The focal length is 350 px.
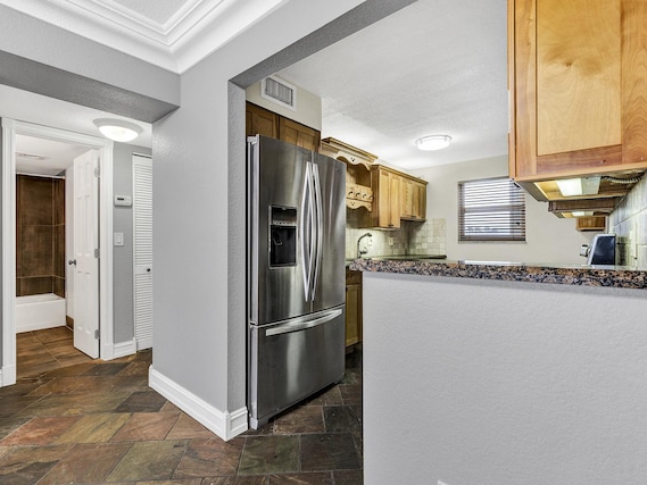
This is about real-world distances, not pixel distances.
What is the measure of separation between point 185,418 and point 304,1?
8.47 feet

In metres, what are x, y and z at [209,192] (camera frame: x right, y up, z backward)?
(-0.73, 0.32, -2.24)

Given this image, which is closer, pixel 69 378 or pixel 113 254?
pixel 69 378

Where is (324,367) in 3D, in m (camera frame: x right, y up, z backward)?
(0.01, -0.99, -2.77)

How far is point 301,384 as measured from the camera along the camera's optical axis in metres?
2.55

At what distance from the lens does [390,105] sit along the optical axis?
3.22 metres

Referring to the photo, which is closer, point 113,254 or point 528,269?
point 528,269

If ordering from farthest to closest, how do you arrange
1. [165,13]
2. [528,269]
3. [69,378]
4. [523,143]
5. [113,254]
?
[113,254], [69,378], [165,13], [523,143], [528,269]

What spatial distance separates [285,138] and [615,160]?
83.8 inches

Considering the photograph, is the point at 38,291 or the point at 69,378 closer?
the point at 69,378

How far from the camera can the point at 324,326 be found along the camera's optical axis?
108 inches

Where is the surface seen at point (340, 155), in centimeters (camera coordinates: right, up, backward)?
(19, 99, -395)

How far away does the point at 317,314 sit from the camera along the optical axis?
2.67 metres

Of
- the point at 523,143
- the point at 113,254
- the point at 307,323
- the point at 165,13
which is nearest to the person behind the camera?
the point at 523,143

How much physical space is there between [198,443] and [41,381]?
1908 millimetres

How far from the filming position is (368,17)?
5.05ft

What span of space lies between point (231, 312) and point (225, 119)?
1.18m

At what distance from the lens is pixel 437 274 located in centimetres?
120

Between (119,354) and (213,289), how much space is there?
7.05ft

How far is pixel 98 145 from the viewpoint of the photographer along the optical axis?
353 cm

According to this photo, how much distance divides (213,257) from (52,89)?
55.7 inches

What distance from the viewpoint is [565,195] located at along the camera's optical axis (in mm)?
1861

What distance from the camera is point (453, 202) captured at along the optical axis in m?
5.42
